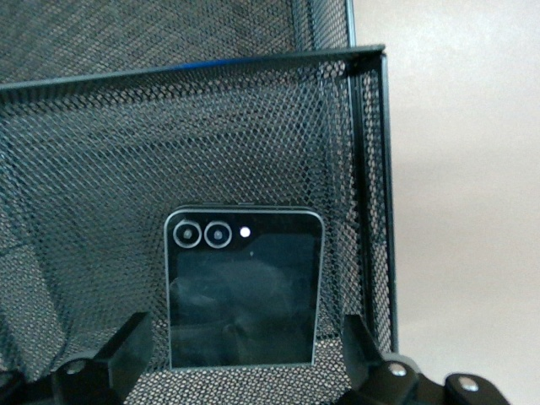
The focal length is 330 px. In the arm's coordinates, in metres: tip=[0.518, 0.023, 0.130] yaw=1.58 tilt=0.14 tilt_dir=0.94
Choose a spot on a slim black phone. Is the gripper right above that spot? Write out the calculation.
Slim black phone: pixel (242, 265)
Spot straight below the gripper: (250, 322)
Gap right in the image ~ -0.004 m
Gap up in the image ~ 0.033 m
Image right, in the arm's axes = (cos(yaw), sin(yaw)) = (cos(1.58), sin(1.58)) = (-0.009, 1.000)
Image up, in the arm's axes = (-sin(yaw), cos(yaw)) = (-1.000, -0.009)
Move = gap right * image right + gap up * image up = -0.004 * (-0.009, 1.000) + 0.033 * (-1.000, -0.009) = (-0.033, -0.004) m
Goal = tip + move = (0.518, 0.023) + (-0.033, -0.004) = (0.485, 0.019) m
Distance to move = sqrt((-0.033)**2 + (-0.004)**2) = 0.033 m
Lined up (within 0.02 m)? 0.033 >= 0.02, so no
